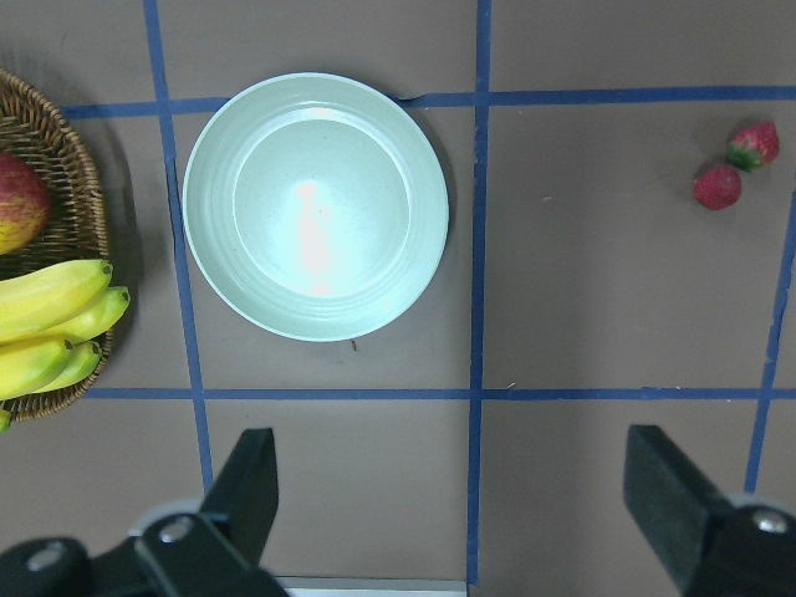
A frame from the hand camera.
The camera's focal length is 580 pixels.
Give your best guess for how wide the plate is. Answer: 0.195 m
